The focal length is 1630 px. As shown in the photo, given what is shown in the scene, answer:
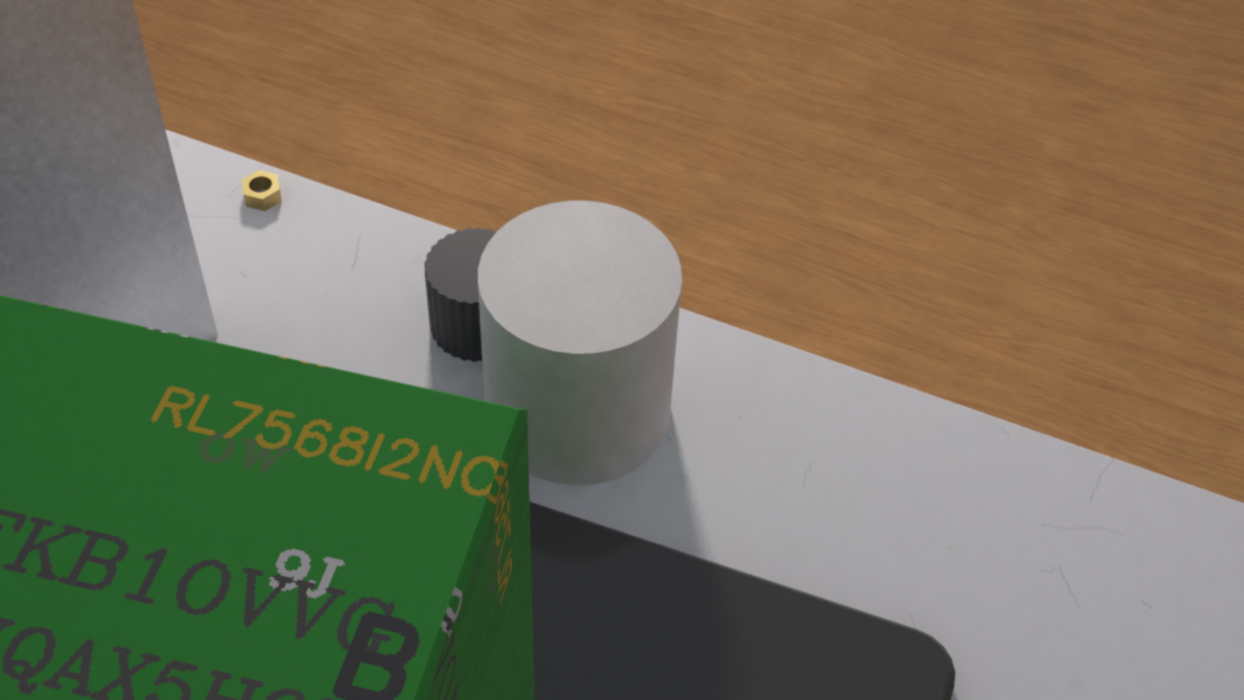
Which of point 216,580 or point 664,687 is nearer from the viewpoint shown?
point 216,580

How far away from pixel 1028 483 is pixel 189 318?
207 millimetres

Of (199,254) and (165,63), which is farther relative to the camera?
(165,63)

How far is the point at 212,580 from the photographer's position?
182 millimetres

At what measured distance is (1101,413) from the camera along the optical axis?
134.1 cm

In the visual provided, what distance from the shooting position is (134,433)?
194mm

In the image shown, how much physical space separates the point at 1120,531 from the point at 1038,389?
39.29 inches

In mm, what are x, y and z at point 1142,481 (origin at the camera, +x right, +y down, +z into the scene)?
(125, 32, 393)

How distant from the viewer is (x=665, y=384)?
37.7 centimetres

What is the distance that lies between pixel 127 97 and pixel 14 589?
0.602 ft

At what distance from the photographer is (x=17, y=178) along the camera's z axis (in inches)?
12.74

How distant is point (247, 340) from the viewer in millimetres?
412

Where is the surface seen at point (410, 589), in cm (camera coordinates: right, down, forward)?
(-2.4, 2.7, 18.2)

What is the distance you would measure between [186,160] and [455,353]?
4.10 inches

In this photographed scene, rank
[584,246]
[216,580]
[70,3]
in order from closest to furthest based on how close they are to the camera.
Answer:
[216,580]
[70,3]
[584,246]

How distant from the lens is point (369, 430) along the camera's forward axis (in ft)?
0.641

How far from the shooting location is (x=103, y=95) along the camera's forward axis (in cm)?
33.5
